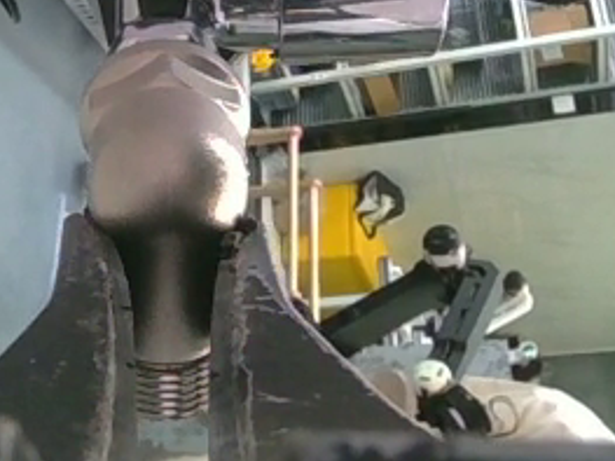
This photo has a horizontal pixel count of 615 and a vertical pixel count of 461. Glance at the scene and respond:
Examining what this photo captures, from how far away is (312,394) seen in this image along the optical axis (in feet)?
0.281

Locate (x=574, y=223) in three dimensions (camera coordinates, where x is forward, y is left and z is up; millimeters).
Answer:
(4769, -1198, 46)

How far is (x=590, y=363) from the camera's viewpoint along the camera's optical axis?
5.251 meters

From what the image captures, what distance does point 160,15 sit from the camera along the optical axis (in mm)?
164

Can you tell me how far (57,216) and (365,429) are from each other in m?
0.797

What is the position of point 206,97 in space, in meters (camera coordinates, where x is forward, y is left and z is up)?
(0.131, 0.013, 0.018)

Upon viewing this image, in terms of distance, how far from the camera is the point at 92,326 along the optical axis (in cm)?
9.9

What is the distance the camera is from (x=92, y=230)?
0.129 metres

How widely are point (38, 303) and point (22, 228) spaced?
0.207ft

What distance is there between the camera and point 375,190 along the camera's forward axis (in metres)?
4.744

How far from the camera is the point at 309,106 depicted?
4682mm

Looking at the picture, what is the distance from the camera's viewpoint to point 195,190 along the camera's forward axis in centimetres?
12.5

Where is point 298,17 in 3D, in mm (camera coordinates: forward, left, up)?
(170, 2, 36)

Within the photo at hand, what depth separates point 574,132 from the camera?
14.699ft
